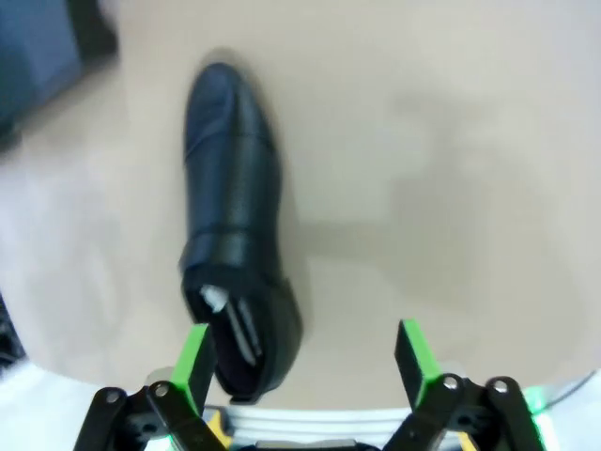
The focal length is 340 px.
Could you estimate how far the spot at pixel (587,279) is from the camera? Answer: About 240mm.
Could you estimate how far the spot at pixel (496,25) is from the camera? Answer: About 210mm.
Could you estimate how far the spot at pixel (355,66) is from the camera? Answer: About 251mm.
Could you estimate how far the spot at pixel (392,240) is from the camera? Answer: About 281mm.
Could you estimate how far the spot at pixel (244,193) is from the camera? Answer: About 245mm.
